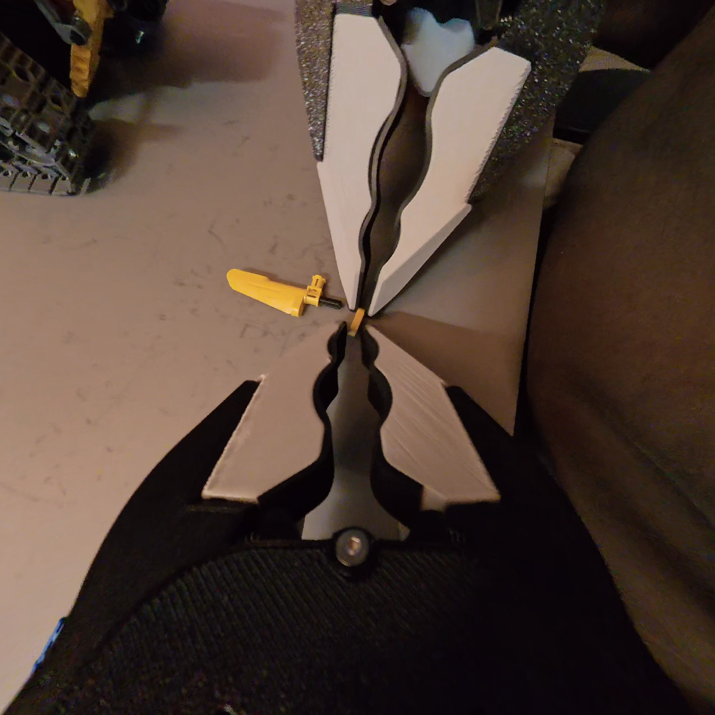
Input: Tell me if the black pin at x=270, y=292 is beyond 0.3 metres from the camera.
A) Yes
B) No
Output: B
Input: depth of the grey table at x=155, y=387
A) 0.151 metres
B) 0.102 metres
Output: A
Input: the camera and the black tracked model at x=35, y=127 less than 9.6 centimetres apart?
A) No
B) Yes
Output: A
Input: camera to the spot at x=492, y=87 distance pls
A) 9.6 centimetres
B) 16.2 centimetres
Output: A
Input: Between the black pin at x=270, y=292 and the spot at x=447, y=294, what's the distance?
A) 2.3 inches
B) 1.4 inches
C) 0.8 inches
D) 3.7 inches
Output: D
